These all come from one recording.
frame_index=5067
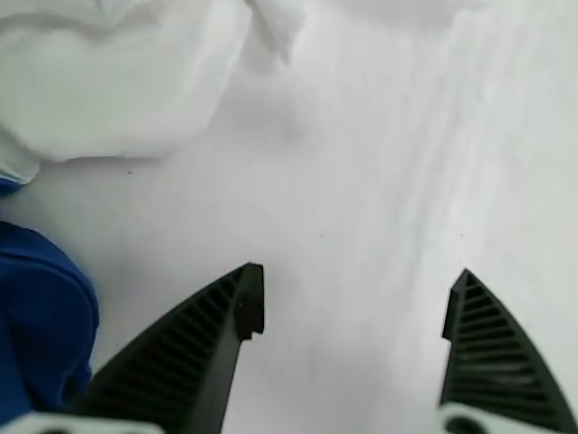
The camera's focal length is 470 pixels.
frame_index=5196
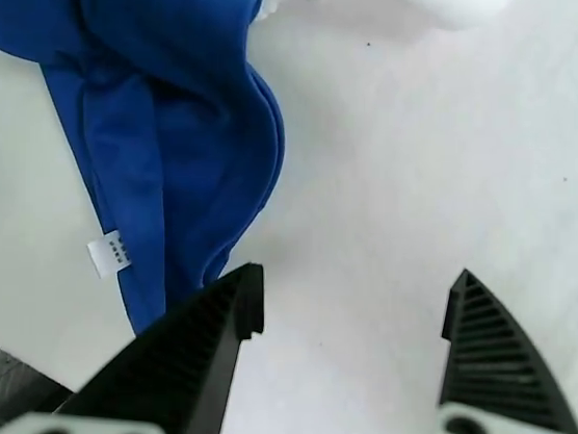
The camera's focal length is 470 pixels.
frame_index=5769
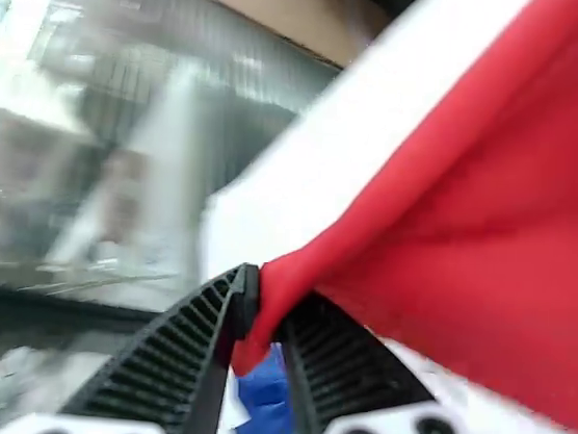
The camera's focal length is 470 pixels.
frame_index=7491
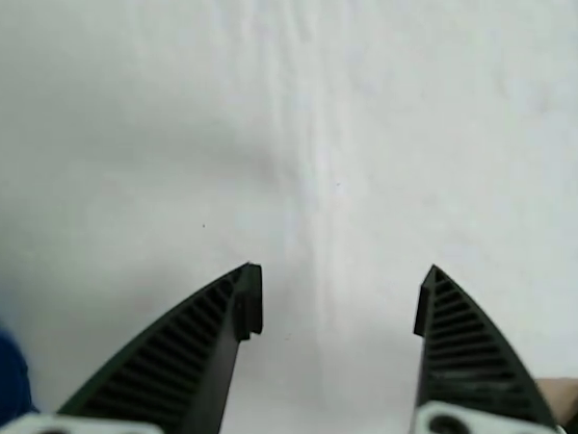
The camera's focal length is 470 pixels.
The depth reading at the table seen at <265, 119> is 6.3 inches.
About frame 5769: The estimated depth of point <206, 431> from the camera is 3.6 inches.
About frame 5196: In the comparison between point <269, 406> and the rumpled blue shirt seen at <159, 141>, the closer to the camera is the rumpled blue shirt seen at <159, 141>.
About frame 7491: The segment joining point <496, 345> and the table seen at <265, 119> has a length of 3.9 inches.
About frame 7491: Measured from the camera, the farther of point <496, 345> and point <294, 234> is point <294, 234>.
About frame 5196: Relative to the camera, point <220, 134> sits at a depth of 6.6 inches.
